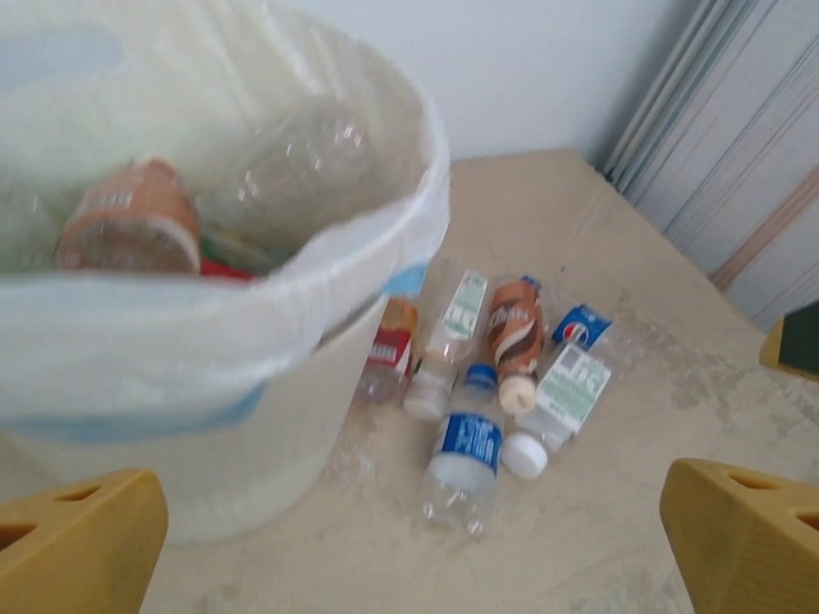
(1) Are my fingertips within 200 mm of the blue-capped bottle at (462, 472)? Yes or no?
Solution: no
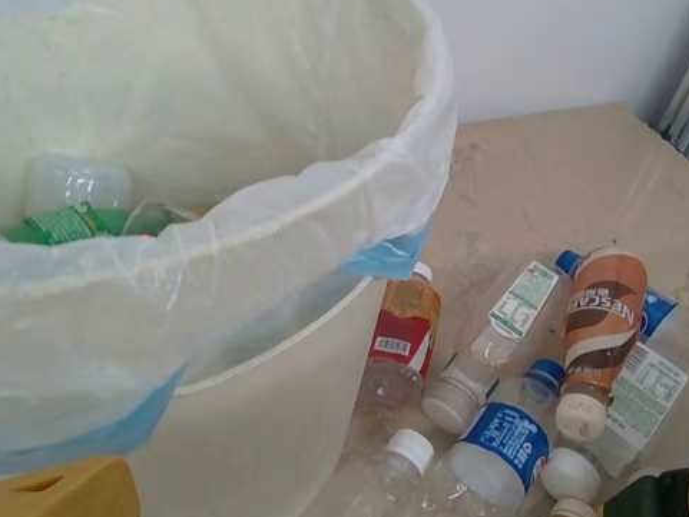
(2) Are my fingertips within 230 mm of the blue cap at (545, 371)? Yes or no?
Solution: no
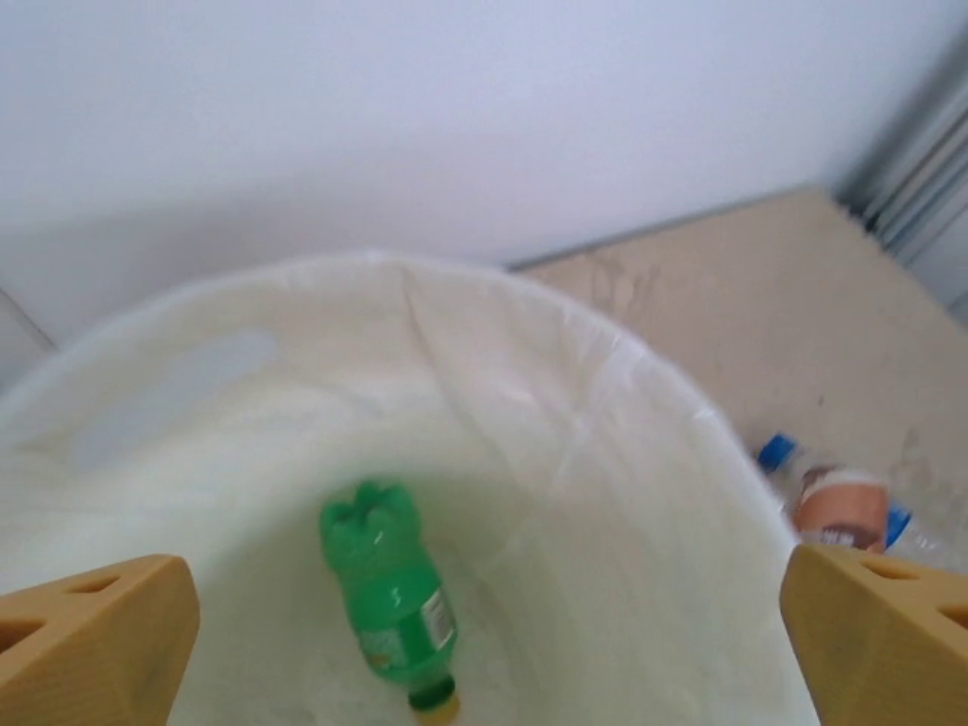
(3) Are my fingertips within 500 mm of the green bottle at (398, 608)? Yes or no?
Solution: yes
